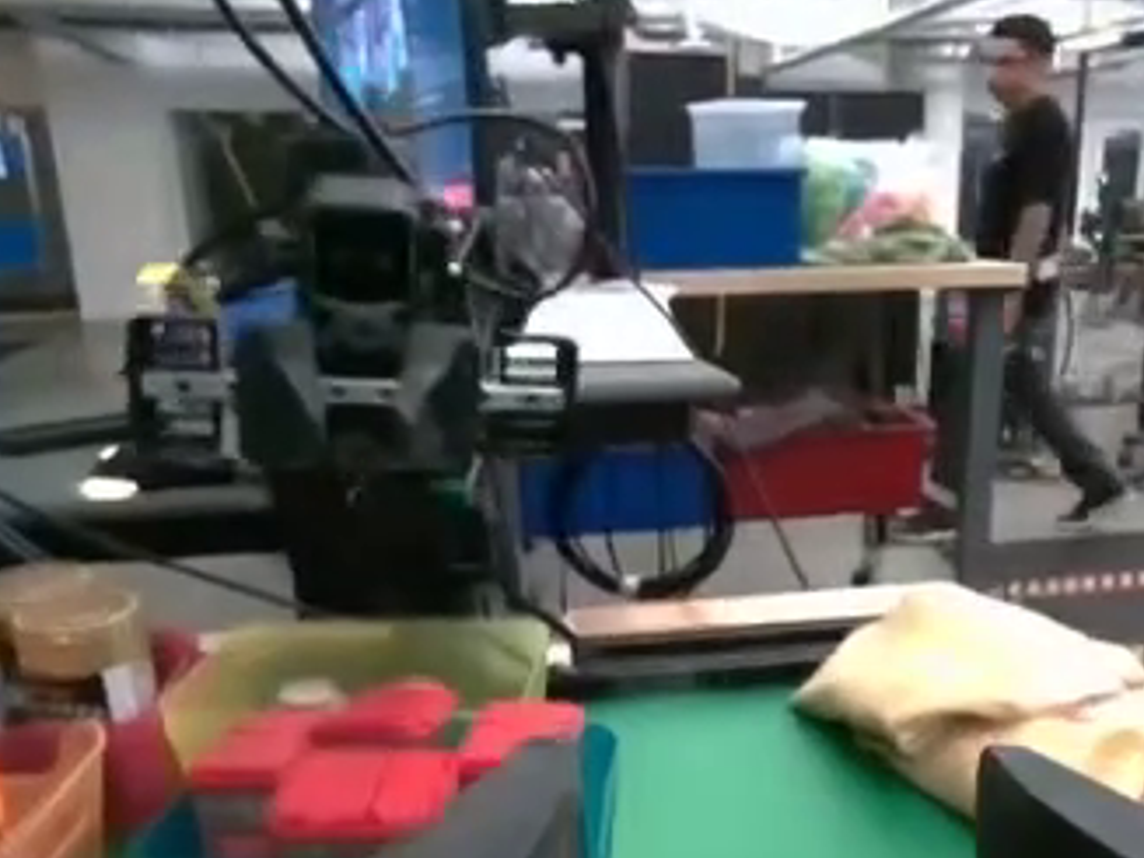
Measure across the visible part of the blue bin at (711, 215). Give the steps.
True size ≈ 19.4 cm
Edges: (715, 169), (715, 267)
Apparent size = 267 - 169 = 98 px
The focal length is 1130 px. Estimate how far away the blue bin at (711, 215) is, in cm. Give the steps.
Depth = focal length × true size / apparent size = 1130 × 19.4 / 98 = 223.7 cm
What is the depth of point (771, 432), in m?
2.710
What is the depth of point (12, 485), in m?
1.015
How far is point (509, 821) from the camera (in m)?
0.084
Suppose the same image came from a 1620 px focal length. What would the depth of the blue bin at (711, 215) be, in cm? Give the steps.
Depth = focal length × true size / apparent size = 1620 × 19.4 / 98 = 320.7 cm
